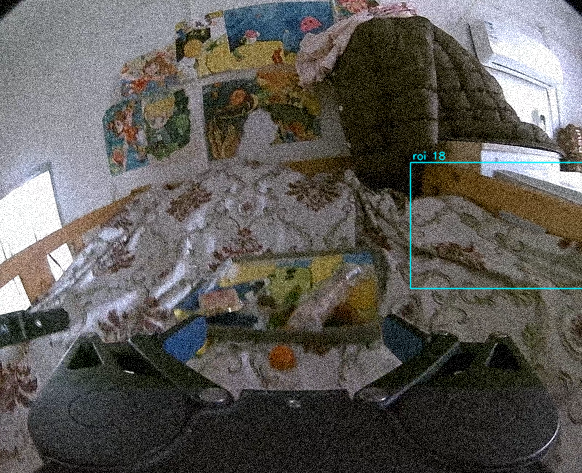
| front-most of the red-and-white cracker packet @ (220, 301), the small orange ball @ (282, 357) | small orange ball |
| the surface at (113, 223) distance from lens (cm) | 81.8 |
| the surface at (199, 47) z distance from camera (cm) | 97.0 |
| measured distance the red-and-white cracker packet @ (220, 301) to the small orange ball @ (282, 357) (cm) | 17.7 |
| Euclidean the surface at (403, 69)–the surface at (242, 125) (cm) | 77.2 |
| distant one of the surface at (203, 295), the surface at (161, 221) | surface at (161, 221) |
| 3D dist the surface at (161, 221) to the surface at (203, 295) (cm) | 39.6 |
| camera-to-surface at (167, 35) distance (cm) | 92.3 |
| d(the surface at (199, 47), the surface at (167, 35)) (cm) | 21.4 |
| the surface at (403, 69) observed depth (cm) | 61.2 |
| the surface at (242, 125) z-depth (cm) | 114.6 |
